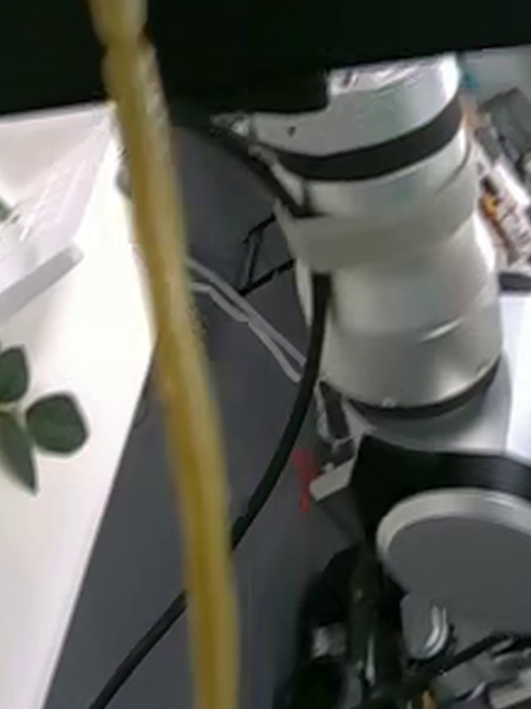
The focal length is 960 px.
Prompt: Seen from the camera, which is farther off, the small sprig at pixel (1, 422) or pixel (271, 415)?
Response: Pixel (271, 415)

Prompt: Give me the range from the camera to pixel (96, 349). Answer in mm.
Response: 815 millimeters

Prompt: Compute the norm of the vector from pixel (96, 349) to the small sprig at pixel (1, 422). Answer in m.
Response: 0.168 meters

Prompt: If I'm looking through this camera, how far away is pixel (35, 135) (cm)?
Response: 79.9 centimeters

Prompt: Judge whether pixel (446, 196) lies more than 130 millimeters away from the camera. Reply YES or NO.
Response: YES

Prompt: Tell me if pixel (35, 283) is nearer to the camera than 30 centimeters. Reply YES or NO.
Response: NO

